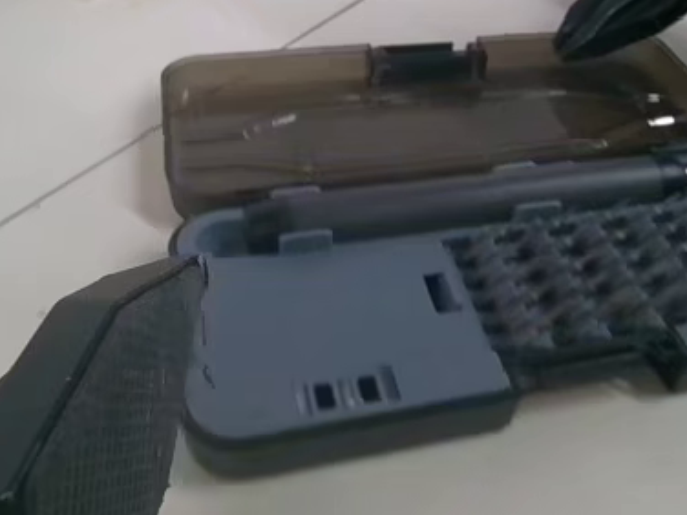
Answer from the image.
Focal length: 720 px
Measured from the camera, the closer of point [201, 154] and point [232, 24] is point [201, 154].
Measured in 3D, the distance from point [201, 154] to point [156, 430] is 0.17m.
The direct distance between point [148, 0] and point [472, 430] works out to 0.26m.
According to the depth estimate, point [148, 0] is 0.34m from the camera.
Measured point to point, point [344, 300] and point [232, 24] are 0.18m apart.
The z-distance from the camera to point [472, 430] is 0.18m.
